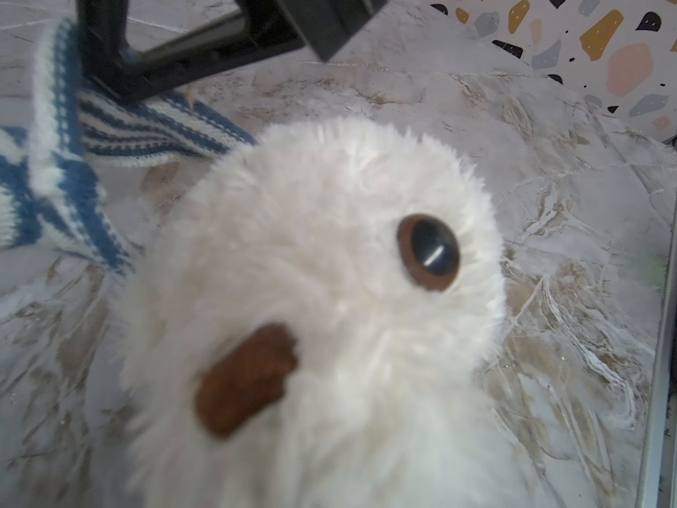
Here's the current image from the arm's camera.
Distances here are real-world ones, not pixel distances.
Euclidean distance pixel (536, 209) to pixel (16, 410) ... 40.2 centimeters
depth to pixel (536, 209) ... 28.3 centimeters
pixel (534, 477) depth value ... 16.6 centimeters
